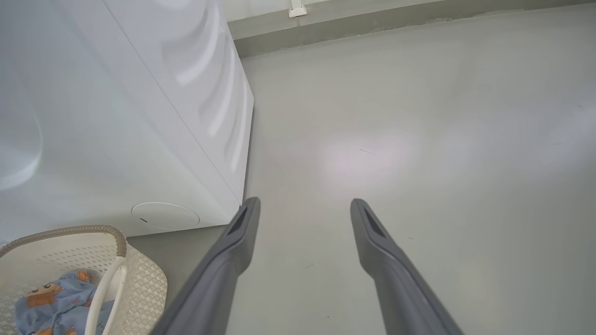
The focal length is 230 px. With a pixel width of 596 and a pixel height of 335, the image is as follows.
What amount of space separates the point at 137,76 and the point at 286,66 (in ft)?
2.097

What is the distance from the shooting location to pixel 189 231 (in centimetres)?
44.8

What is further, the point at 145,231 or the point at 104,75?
the point at 145,231

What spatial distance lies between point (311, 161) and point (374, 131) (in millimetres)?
164

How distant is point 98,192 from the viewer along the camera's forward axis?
0.319 metres

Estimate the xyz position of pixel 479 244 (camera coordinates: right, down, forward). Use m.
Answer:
(0.277, 0.117, 0.335)

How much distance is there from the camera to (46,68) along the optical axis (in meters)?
0.177

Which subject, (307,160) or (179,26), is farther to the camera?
(307,160)

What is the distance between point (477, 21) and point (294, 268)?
1008 mm

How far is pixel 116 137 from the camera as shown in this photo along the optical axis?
0.242m

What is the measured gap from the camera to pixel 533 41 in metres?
0.631

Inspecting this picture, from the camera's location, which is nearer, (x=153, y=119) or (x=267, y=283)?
(x=153, y=119)

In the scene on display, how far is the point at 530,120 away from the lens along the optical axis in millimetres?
458

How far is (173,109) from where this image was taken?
0.900 feet

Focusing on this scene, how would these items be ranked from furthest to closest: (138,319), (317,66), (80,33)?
1. (317,66)
2. (138,319)
3. (80,33)

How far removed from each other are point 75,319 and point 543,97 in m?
1.000

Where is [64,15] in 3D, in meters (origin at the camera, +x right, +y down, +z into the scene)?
(-0.170, -0.111, 0.154)

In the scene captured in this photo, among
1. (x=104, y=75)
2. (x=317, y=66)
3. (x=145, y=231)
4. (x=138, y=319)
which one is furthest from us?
(x=317, y=66)

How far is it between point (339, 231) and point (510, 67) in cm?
64.8

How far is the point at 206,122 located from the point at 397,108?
44.6cm

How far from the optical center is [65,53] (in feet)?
0.558

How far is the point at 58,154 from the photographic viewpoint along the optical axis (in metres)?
0.254

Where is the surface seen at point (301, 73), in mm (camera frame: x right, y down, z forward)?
(17, -305, 743)
